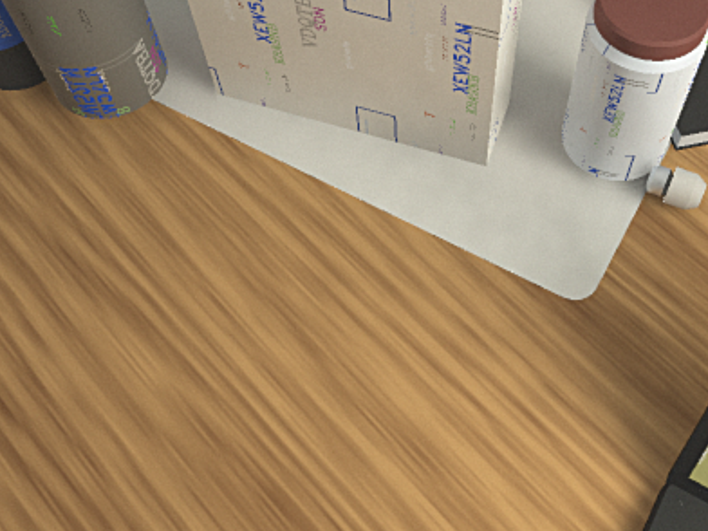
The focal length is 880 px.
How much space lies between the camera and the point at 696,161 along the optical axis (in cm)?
57.0

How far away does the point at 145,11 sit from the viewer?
0.580 metres

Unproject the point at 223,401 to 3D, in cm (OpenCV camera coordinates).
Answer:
(-7.4, 7.8, 51.6)

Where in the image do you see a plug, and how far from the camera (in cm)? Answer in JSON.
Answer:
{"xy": [676, 186], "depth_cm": 53.6}

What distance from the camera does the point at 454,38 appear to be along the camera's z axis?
1.591ft

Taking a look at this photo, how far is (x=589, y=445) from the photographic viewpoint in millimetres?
486

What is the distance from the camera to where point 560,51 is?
623mm

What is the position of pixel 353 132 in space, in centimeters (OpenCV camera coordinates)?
(0.0, -9.1, 60.0)

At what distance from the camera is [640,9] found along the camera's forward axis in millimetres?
463

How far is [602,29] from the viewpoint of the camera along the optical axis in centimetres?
46.9

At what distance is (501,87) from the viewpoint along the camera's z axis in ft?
1.765
